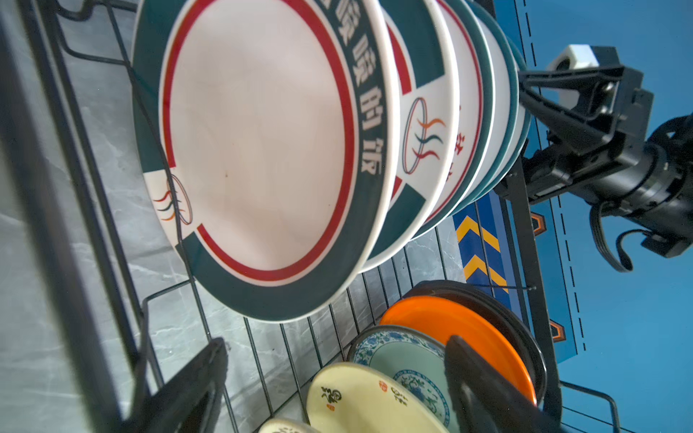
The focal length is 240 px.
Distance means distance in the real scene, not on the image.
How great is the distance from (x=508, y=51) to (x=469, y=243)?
0.448 metres

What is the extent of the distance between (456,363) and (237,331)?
0.572ft

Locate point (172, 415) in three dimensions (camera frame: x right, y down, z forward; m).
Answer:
(-0.043, 0.050, 0.063)

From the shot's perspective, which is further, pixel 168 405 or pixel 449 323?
pixel 449 323

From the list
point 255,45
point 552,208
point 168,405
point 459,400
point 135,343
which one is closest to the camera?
point 168,405

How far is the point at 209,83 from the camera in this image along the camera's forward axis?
13.6 centimetres

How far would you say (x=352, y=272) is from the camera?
0.089 m

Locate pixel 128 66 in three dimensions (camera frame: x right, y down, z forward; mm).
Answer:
(-144, -94, 167)

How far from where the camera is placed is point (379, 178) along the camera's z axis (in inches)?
3.02

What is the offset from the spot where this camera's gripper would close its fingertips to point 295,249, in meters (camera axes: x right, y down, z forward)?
(-0.021, -0.034, 0.027)

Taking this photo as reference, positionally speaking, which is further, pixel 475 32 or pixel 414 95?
pixel 475 32

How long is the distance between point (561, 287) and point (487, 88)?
0.481 meters

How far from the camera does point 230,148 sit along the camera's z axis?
141 mm

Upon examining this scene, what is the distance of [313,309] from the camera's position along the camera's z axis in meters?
0.104

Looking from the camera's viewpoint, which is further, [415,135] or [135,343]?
[135,343]

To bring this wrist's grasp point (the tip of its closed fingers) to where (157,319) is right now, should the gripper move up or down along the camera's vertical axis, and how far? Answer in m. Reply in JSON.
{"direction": "down", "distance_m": 0.019}

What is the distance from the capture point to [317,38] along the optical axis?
0.300ft

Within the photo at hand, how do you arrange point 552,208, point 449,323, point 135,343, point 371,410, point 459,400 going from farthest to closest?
point 552,208, point 449,323, point 371,410, point 135,343, point 459,400

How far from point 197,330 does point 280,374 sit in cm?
8.5

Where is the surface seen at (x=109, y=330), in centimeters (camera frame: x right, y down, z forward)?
(-14.4, 7.0, 15.2)

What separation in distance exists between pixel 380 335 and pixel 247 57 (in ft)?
0.752

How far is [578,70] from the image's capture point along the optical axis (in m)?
0.187

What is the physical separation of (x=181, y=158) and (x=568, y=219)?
552 mm

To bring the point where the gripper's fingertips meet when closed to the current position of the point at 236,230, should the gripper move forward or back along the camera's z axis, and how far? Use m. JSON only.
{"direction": "forward", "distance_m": 0.054}

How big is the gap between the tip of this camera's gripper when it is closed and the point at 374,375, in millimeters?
111

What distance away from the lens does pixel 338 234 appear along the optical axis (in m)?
0.097

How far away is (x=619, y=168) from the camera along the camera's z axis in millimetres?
182
